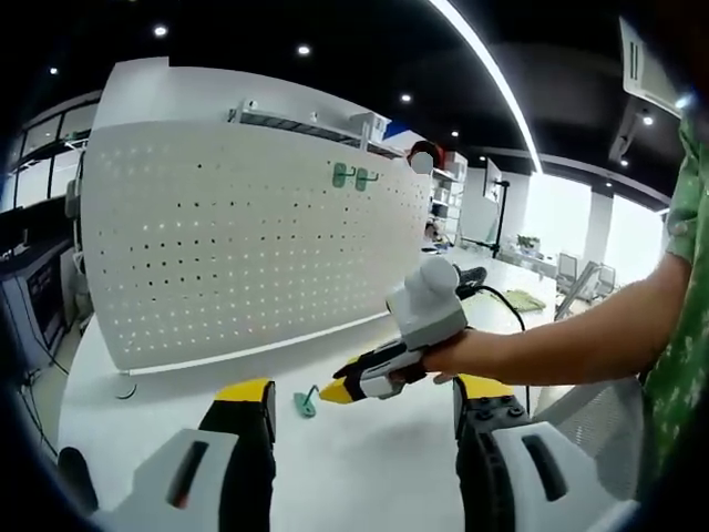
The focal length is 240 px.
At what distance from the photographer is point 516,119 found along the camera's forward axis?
2068 mm

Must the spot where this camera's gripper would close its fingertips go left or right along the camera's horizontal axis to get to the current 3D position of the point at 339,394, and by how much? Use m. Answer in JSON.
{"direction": "left", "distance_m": 0.020}

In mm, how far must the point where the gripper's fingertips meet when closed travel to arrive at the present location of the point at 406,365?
102

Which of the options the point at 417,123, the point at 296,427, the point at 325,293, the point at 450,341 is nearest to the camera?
the point at 450,341

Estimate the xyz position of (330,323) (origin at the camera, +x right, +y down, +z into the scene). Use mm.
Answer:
(-62, 108, 480)

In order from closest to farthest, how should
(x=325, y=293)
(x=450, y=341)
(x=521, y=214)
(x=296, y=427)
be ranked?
(x=450, y=341), (x=296, y=427), (x=325, y=293), (x=521, y=214)

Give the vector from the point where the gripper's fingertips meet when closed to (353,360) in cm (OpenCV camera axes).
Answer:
(-0.6, 6.6, 16.6)

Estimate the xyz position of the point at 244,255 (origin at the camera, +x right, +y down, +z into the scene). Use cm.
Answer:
(-17.3, -2.4, 31.8)

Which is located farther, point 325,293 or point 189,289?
point 325,293

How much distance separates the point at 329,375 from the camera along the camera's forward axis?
35.8 centimetres

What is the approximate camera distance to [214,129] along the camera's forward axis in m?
0.223

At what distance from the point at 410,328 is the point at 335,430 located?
0.589 feet

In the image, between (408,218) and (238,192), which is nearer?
(238,192)

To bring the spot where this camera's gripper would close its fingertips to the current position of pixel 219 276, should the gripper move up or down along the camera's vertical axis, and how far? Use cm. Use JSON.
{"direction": "up", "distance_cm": 4.3}

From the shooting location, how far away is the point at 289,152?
310 millimetres

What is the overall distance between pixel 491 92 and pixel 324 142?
134.72 inches

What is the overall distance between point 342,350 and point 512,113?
3.327 meters

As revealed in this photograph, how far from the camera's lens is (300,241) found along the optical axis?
0.375 meters

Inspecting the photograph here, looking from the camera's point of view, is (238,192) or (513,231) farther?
(513,231)

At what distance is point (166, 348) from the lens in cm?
25.8

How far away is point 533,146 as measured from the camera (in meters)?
2.695

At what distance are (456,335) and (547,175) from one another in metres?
5.911

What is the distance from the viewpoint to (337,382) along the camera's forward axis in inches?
9.54

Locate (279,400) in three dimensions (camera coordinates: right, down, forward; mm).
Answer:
(-116, 185, 285)

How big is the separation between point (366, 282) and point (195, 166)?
0.398 metres

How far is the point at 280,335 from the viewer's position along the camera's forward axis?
1.326 feet

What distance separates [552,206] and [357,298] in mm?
5567
